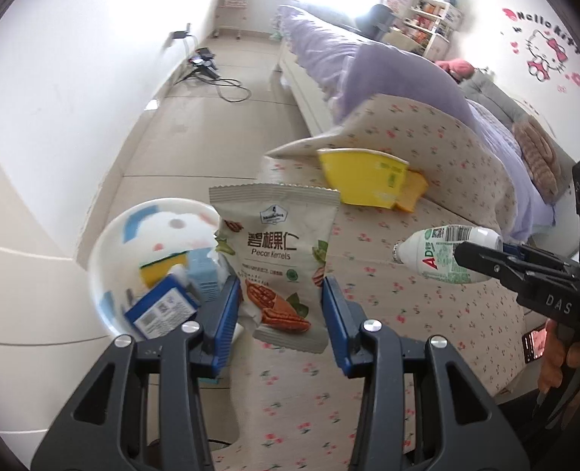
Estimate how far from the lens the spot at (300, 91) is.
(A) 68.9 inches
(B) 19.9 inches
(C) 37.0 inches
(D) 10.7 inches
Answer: C
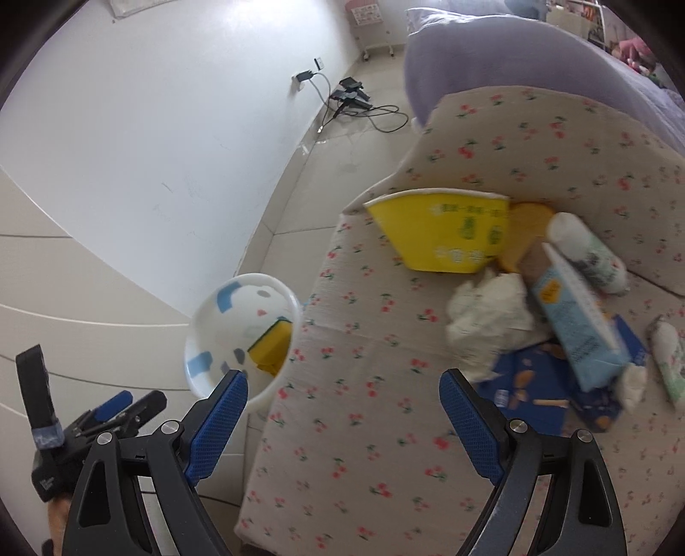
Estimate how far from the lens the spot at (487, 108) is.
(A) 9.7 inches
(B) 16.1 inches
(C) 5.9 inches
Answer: C
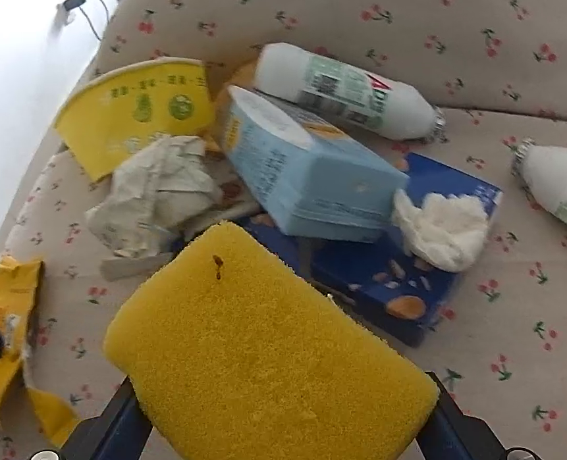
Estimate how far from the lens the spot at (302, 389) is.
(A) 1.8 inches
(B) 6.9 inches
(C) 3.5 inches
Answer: C
